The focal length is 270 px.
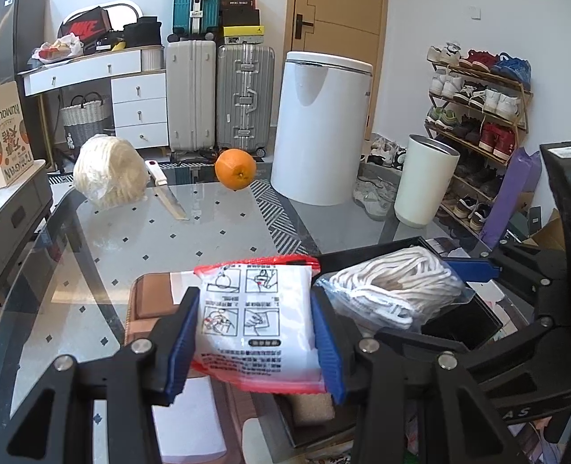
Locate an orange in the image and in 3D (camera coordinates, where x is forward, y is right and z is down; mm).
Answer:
(236, 170), at (388, -71, -89)

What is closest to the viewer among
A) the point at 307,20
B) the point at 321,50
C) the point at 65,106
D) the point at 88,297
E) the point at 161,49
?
the point at 88,297

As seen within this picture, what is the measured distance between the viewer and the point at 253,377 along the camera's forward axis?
3.88 inches

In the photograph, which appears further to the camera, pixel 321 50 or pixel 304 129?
pixel 321 50

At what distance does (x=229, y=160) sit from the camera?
390 mm

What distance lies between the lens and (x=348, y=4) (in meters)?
1.64

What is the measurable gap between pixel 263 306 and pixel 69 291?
23.8 centimetres

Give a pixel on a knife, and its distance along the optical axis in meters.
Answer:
[169, 197], 0.381 meters

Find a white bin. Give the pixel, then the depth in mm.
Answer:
[320,127], 356 mm

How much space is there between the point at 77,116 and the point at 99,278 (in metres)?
1.67

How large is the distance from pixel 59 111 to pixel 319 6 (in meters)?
2.12

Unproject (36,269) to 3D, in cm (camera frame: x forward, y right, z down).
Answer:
(22.2, -29.2, 4.9)

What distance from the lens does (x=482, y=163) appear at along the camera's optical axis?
1.30 m

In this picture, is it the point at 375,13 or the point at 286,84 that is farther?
the point at 375,13

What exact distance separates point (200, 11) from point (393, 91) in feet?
5.56

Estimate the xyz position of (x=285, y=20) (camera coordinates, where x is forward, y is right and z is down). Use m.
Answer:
(1.625, 0.049, -1.596)

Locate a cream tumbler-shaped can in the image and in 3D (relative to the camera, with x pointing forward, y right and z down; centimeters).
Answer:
[425, 181], at (34.8, 20.0, -7.0)

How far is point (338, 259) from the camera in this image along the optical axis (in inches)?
8.01

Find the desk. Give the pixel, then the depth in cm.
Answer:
(177, 247), 29.6 cm

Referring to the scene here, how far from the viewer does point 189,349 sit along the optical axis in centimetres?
8.7

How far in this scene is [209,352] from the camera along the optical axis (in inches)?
3.81

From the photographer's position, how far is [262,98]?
4.964 feet
